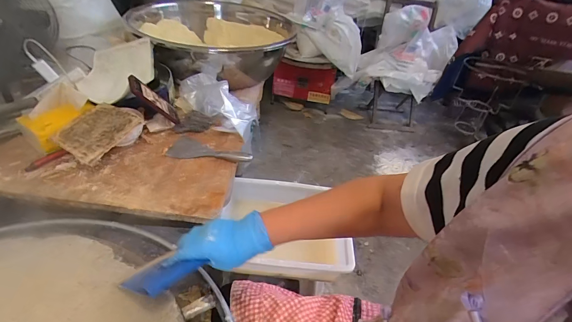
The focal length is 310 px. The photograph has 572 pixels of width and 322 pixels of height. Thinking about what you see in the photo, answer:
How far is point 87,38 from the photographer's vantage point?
108.1 cm

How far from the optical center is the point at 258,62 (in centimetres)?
113.6

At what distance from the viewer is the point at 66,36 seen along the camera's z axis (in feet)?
3.73

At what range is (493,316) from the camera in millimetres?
193

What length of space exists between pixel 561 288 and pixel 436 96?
1.78m

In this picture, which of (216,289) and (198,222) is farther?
(198,222)

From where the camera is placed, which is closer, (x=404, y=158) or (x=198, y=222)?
(x=198, y=222)

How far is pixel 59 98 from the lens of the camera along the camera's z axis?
0.75 meters

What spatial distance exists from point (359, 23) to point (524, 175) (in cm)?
177.3

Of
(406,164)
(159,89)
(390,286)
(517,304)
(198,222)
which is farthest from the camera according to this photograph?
(406,164)

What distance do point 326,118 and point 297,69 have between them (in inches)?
15.14

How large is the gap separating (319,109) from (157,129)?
142.7 centimetres

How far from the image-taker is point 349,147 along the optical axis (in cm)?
189.7

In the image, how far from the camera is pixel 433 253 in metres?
0.28

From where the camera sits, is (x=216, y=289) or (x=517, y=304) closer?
(x=517, y=304)

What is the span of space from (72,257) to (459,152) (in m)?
0.61

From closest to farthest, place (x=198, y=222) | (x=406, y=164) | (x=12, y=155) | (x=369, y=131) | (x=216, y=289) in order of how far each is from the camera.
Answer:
(x=216, y=289) → (x=198, y=222) → (x=12, y=155) → (x=406, y=164) → (x=369, y=131)

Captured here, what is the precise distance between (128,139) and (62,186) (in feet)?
0.59

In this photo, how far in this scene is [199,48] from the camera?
0.95m

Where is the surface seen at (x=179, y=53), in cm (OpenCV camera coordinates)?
(-34.8, -34.9, 100.9)

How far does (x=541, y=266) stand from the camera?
0.18 m

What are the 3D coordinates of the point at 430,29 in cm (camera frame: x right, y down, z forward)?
(78.9, -71.4, 168.9)

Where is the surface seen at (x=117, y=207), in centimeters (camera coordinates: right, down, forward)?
(-35.7, 10.0, 65.9)
